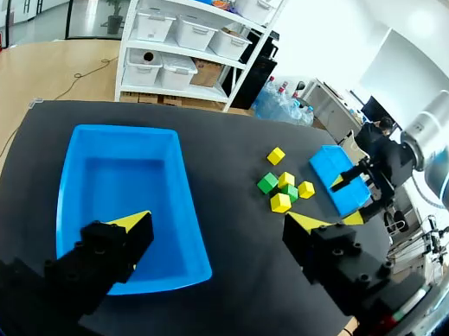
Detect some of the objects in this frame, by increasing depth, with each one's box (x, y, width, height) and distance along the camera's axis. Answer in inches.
1. large blue plastic tray: [56, 125, 156, 170], 10.3 in
2. yellow cube: [271, 193, 21, 20], 13.3 in
3. green cube: [257, 173, 22, 21], 14.4 in
4. green cube: [281, 185, 17, 18], 14.6 in
5. yellow cube: [278, 172, 17, 16], 15.5 in
6. yellow cube: [298, 181, 17, 18], 15.7 in
7. yellow cube: [267, 147, 18, 18], 17.5 in
8. large blue plastic tray: [310, 145, 60, 73], 18.6 in
9. white plastic storage box: [137, 8, 39, 34], 41.5 in
10. white plastic storage box: [176, 15, 42, 36], 46.7 in
11. white metal shelf: [126, 29, 120, 40], 47.1 in
12. white plastic storage box: [124, 48, 39, 38], 50.3 in
13. white plastic storage box: [209, 29, 43, 31], 54.2 in
14. white plastic storage box: [161, 54, 37, 36], 55.4 in
15. white metal shelf: [121, 79, 107, 24], 70.3 in
16. clear plastic water bottle: [251, 76, 26, 33], 77.2 in

